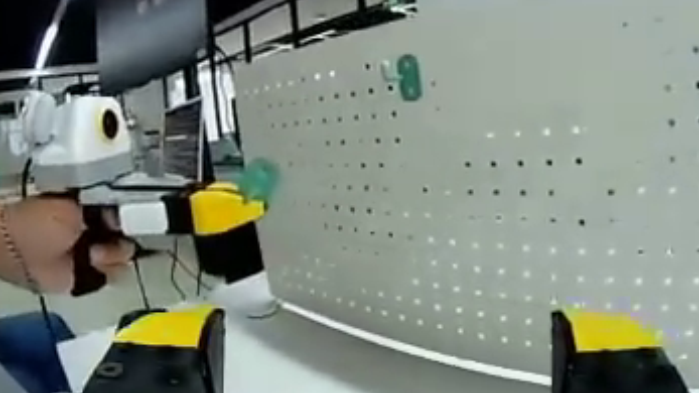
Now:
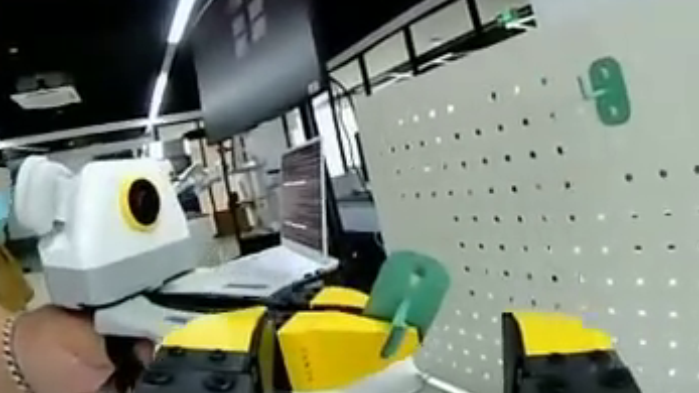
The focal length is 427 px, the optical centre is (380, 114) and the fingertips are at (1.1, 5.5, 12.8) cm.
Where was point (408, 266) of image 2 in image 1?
[258, 166]
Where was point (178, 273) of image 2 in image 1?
[123, 173]
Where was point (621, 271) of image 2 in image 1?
[462, 235]
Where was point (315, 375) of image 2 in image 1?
[207, 218]
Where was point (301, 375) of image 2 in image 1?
[199, 220]
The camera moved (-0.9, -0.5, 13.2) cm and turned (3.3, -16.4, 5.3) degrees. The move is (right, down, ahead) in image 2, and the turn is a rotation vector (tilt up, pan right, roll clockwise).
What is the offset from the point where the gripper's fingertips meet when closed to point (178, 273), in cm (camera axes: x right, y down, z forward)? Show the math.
Match in image 1: (123, 173)
Lens distortion: too large to triangulate
Depth ≈ 18.4 cm
Right of the camera ≈ -10.0 cm
Down from the camera ≈ 7.8 cm
From the fingertips = (right, down, depth) − fingertips = (-10.0, 7.8, 18.4) − (1.1, 5.5, 12.8) = (-11.1, 2.3, 5.6) cm
Between the fingers? no
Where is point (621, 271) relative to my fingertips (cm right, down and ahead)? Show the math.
Match in image 1: (462, 235)
Lens distortion: too large to triangulate
Depth ≈ 25.4 cm
Right of the camera ≈ 17.1 cm
Down from the camera ≈ 11.1 cm
From the fingertips = (right, down, depth) − fingertips = (17.1, 11.1, 25.4) − (1.1, 5.5, 12.8) = (16.0, 5.6, 12.6) cm
Between the fingers? no
